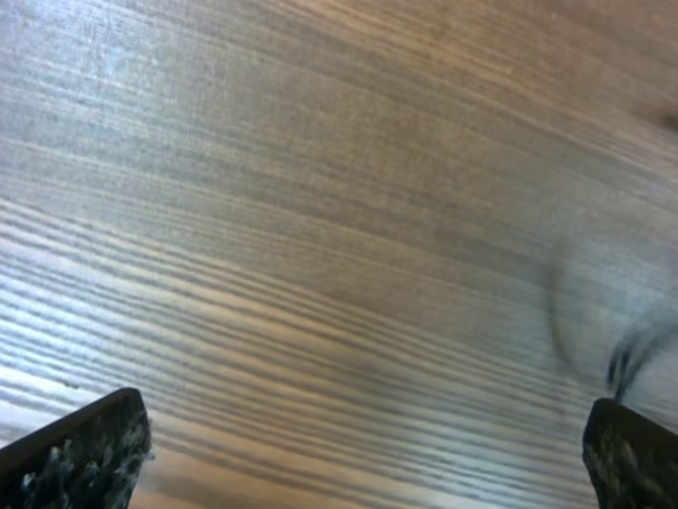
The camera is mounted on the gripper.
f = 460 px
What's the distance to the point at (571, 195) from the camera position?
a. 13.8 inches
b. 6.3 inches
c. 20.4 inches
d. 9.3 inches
d
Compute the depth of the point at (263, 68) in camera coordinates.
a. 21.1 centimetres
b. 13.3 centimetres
a
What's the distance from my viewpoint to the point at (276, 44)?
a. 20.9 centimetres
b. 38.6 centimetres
a
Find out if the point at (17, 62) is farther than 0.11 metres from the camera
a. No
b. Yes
b
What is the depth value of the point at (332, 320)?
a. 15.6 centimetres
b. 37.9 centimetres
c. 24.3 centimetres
c
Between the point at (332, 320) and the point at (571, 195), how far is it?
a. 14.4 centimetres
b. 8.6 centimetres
a
